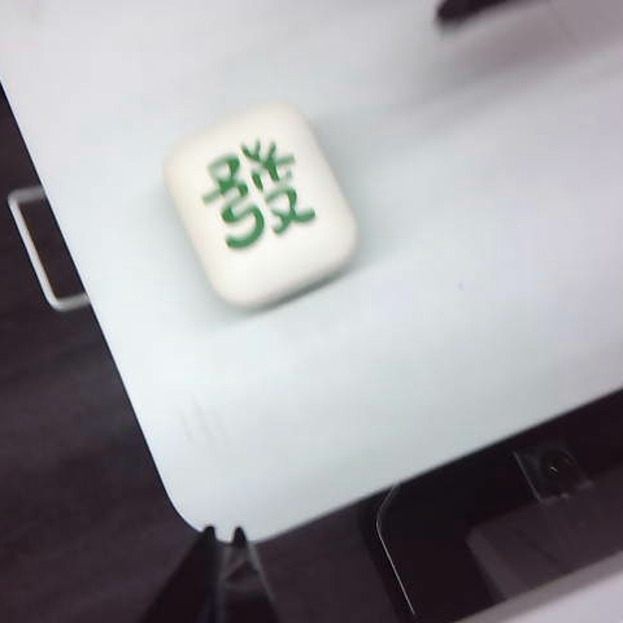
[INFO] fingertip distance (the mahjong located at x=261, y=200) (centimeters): 23
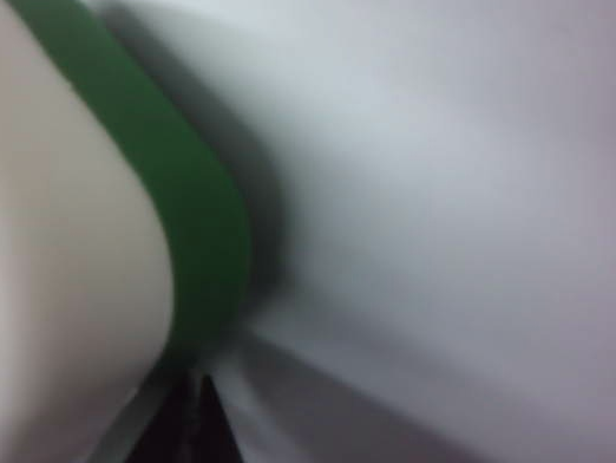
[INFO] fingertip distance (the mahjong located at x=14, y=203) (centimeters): 5
